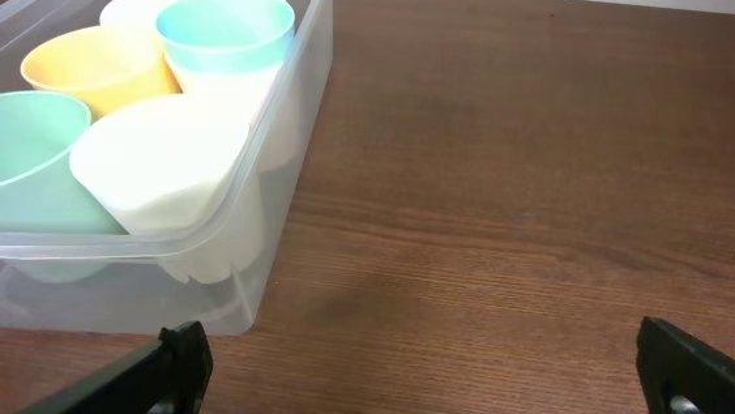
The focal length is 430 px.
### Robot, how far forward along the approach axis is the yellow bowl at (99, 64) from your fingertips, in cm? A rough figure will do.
About 21 cm.

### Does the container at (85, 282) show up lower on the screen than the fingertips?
No.

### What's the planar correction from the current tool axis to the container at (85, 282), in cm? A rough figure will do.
Left: 15 cm; down: 4 cm.

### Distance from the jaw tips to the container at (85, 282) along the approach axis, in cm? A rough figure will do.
About 8 cm.

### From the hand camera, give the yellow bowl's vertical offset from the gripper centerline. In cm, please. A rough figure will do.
Up: 3 cm.

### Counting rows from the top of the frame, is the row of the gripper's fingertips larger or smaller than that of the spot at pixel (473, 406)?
Smaller.

